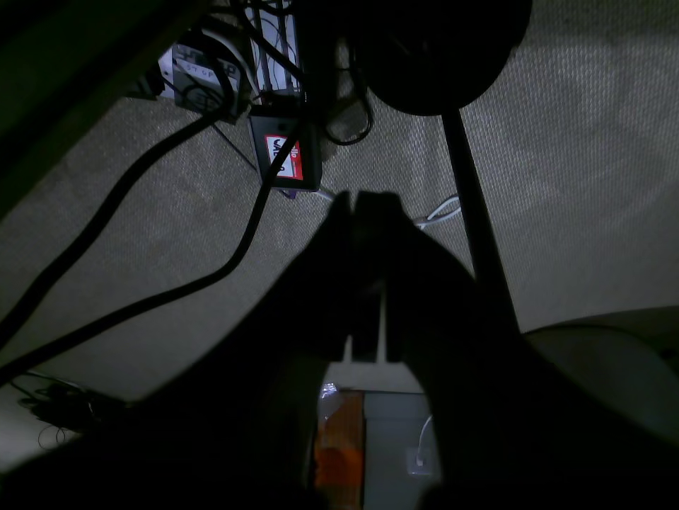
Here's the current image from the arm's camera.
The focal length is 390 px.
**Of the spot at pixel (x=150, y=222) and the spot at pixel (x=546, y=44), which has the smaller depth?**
the spot at pixel (x=546, y=44)

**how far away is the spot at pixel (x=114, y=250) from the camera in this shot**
roughly 62.1 cm

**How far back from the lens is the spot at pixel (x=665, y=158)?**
roughly 44.4 cm

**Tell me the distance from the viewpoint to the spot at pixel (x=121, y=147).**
roughly 48.0 cm

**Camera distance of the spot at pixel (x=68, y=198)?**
roughly 54.6 cm

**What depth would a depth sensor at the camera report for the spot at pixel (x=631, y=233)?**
roughly 53.9 cm

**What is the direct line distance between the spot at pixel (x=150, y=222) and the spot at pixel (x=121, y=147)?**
roughly 12.5 cm

